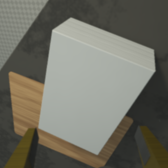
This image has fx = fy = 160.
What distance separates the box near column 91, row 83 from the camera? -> approximately 9 inches
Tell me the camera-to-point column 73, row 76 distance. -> approximately 9 inches
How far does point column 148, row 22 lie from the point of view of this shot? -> approximately 8 inches
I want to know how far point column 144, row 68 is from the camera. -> approximately 7 inches
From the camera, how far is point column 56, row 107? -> approximately 11 inches
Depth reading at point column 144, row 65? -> approximately 7 inches
